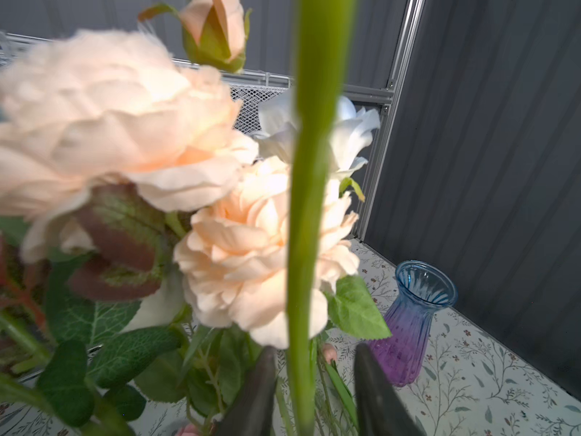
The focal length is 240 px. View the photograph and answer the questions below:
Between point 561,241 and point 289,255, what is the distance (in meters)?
0.690

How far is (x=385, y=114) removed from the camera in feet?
2.361

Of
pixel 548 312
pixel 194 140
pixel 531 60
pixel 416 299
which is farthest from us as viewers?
pixel 548 312

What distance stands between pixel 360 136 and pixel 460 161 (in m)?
0.623

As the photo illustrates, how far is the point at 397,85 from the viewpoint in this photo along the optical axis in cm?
67.8

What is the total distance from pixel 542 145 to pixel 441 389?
51.5 cm

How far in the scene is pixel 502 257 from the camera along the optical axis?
0.559 meters

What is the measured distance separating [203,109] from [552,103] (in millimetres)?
682

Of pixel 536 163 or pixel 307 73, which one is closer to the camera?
pixel 307 73

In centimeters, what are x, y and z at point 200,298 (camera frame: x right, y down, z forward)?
(-3.1, 2.6, 8.8)

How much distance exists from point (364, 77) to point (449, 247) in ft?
1.657

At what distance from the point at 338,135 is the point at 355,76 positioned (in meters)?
0.596

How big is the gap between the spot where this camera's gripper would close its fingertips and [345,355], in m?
0.485

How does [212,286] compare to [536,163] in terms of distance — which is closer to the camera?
[212,286]

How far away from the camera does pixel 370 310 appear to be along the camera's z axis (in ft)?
0.495

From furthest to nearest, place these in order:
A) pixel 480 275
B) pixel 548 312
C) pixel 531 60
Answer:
pixel 480 275 → pixel 548 312 → pixel 531 60

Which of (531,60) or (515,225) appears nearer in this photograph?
(531,60)

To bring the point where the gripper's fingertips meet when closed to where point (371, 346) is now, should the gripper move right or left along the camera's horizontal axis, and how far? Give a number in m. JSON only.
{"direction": "right", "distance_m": 0.158}

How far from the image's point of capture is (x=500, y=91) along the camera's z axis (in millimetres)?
500

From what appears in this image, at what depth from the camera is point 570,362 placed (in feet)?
1.602

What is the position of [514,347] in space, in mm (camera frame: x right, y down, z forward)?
(580, 313, 576)

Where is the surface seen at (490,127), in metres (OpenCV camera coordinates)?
(0.470, -0.199, 0.529)

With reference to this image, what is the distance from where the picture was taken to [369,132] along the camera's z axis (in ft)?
0.453

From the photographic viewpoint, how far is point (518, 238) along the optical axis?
20.69 inches

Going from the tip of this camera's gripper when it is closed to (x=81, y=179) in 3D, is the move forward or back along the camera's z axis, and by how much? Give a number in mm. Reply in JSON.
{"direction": "back", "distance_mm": 30}

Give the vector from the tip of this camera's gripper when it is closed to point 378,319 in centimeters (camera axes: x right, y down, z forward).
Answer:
(4.7, 0.9, 5.5)

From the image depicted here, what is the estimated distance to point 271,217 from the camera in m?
0.084
